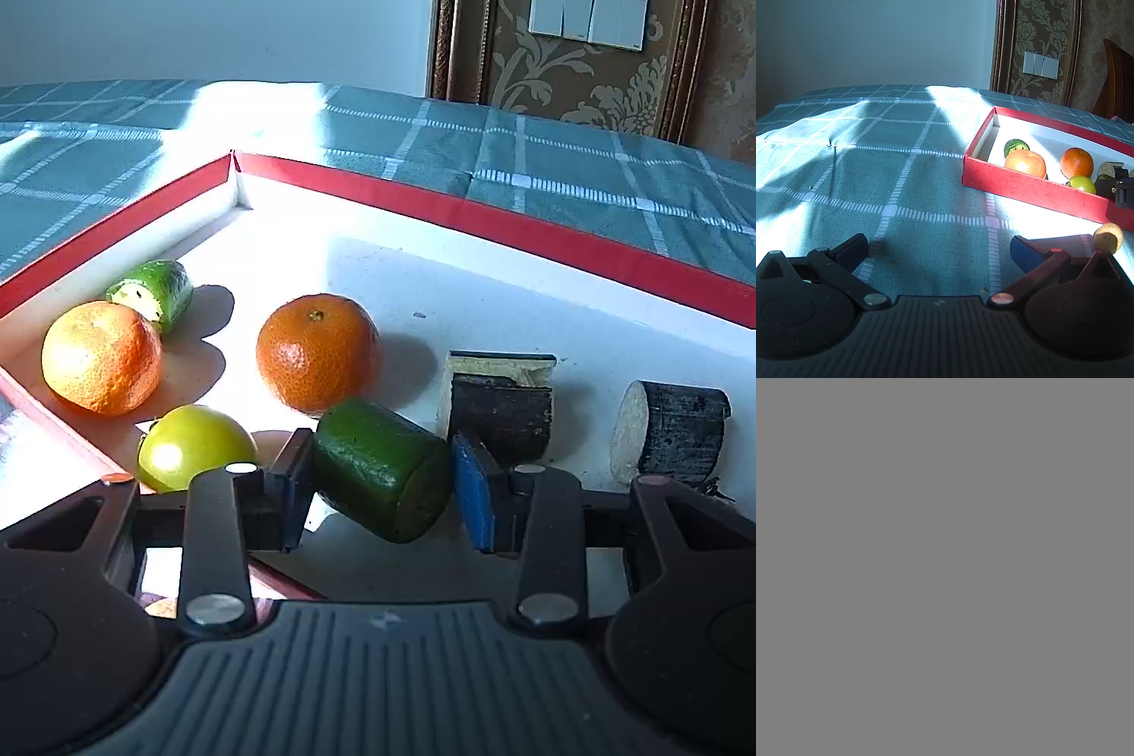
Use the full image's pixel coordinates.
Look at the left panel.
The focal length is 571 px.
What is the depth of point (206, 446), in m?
0.147
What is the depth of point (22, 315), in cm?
20.9
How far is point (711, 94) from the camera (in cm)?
78.7
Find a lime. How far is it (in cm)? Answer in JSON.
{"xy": [196, 447], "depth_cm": 14.6}
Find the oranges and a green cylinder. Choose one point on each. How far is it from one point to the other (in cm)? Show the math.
Oranges: at (318, 351), depth ≈ 18.0 cm
Green cylinder: at (382, 469), depth ≈ 12.2 cm
Offset across the image ≈ 3.0 cm
Depth offset = 18.0 − 12.2 = 5.8 cm
Straight-line distance = √(offset across the image² + depth offset²) = √(3.0² + 5.8²) = 6.5 cm
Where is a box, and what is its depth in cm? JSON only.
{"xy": [465, 215], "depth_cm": 26.9}
